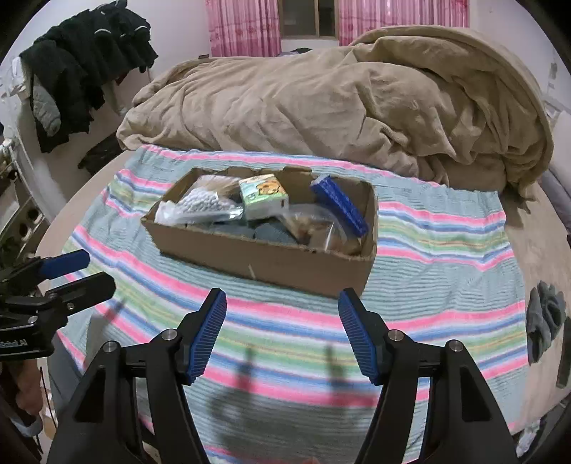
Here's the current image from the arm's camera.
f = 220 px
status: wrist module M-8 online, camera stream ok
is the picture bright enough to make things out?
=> yes, bright and clear
distance camera the heaped tan duvet near (339, 100)
Use a full sentence.
=> In camera coordinates, the heaped tan duvet near (339, 100) has a depth of 31.8 cm.
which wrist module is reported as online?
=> module M-8
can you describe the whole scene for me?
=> an open cardboard box full of small packages and plastic bags sits on a bed with a pastel striped sheet. a bunched-up beige blanket lies behind it, with pink curtains at the back and dark clothes hanging on the left. black gripper parts show at the bottom and left edges.
What's the distance to the green carton near (262, 194) from the camera position? Use a full sentence.
=> The depth at the green carton near (262, 194) is 22.4 cm.
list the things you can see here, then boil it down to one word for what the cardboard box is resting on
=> bed
